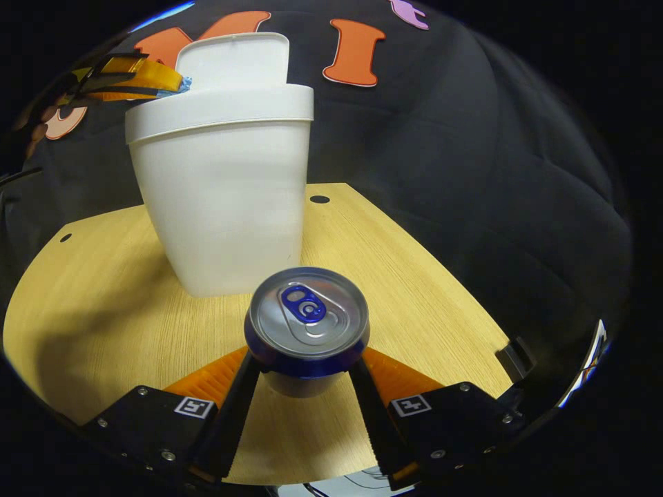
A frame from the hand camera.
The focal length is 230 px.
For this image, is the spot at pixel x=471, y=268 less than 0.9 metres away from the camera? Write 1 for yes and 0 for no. 1
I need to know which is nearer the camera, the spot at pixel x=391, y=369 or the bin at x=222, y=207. Pretty sure it's the spot at pixel x=391, y=369.
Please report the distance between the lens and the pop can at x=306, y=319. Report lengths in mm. The depth is 91 millimetres.
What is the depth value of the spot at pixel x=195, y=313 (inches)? The spot at pixel x=195, y=313 sits about 9.3 inches away.
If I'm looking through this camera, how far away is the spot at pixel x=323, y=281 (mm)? 104 millimetres or so.
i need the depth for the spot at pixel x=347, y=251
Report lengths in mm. 388 millimetres from the camera.
